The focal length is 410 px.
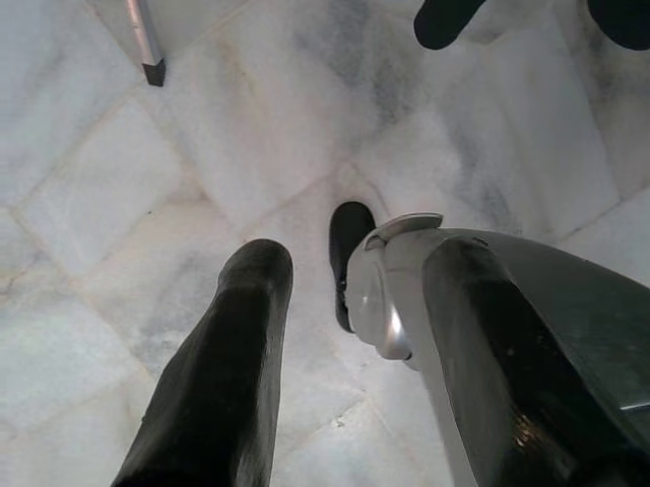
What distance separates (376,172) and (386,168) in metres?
0.016

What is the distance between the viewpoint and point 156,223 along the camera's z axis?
0.612 meters

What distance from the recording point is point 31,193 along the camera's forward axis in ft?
1.991

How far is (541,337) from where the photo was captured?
0.215ft

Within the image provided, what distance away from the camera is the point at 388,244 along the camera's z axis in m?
0.314

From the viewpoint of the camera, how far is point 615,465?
0.061 metres

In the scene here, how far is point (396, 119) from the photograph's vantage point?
0.604 m

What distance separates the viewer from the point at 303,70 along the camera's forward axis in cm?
59.4

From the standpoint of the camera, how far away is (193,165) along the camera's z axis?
0.604 meters

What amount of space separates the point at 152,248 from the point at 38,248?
17.7cm

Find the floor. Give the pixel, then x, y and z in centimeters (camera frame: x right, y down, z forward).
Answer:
[92, 203], at (-34.9, -6.3, 60.9)

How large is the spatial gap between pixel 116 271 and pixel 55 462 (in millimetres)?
331

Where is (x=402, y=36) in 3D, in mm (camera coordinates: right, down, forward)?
(114, -307, 593)

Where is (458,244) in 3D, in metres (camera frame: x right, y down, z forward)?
(0.031, 0.000, 0.096)

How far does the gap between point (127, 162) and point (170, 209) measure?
9.3 cm
